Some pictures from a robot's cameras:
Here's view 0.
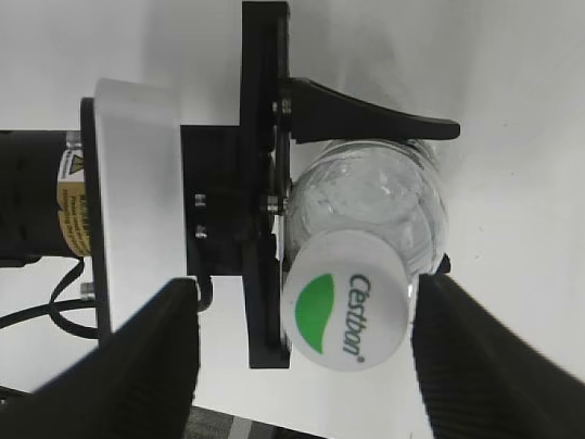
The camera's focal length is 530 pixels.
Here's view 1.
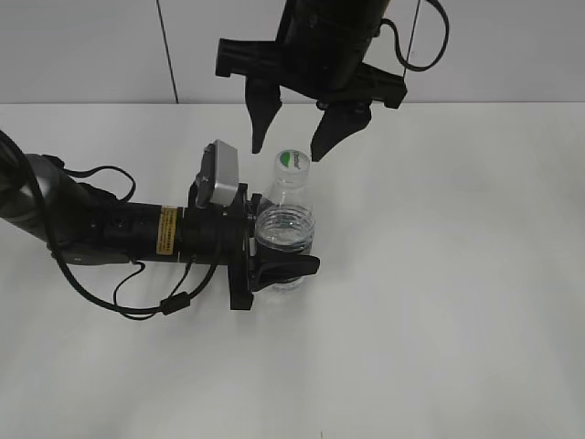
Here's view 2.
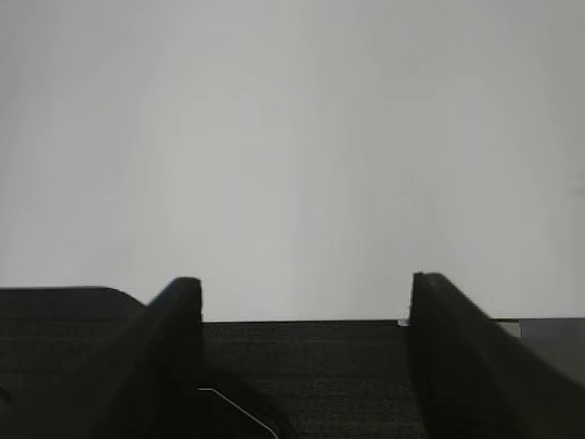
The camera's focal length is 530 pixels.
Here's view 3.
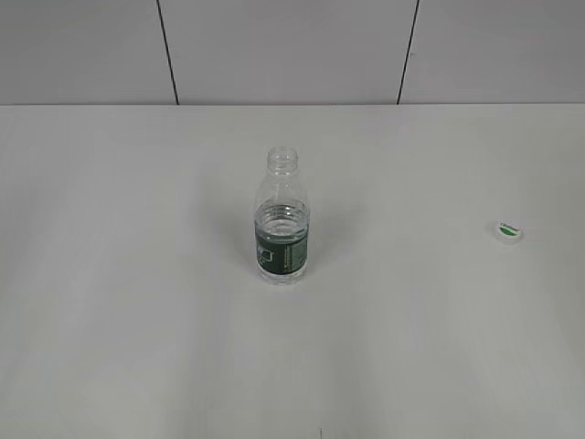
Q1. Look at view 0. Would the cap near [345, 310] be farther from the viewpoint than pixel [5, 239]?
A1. No

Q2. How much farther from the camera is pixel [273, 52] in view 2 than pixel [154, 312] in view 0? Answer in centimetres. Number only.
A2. 29.2

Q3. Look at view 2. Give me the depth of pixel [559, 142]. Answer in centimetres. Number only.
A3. 38.6

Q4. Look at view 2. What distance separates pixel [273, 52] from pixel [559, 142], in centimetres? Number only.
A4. 22.0

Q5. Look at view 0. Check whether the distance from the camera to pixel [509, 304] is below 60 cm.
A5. Yes

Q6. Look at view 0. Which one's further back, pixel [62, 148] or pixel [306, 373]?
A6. pixel [306, 373]

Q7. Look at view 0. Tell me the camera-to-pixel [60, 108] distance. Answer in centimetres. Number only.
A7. 35.2

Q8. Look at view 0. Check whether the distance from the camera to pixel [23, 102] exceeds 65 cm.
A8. No

